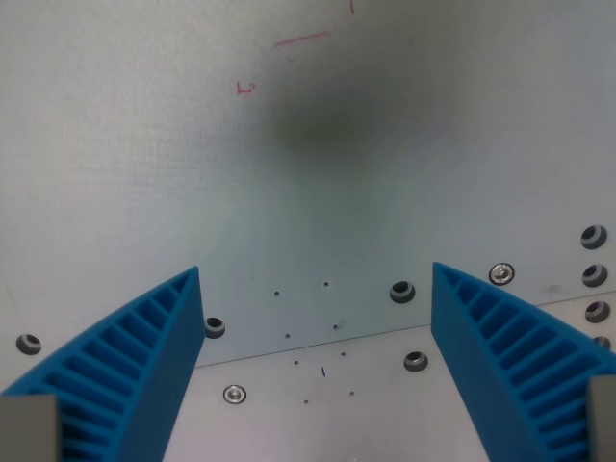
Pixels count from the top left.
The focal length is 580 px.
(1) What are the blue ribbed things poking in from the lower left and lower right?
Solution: The gripper's fingers
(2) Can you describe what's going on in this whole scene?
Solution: A gripper with two blue ribbed fingers is held open above a pale, smooth surface. The surface has several dark-rimmed holes, a few screws and a seam running across its lower part. A few reddish marks show near the top, and nothing is being held.
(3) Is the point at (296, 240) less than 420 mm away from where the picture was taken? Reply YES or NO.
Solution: YES.
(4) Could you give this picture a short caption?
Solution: Open blue gripper over a bare metal surface
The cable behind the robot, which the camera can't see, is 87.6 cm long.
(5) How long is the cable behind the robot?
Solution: 87.6 cm
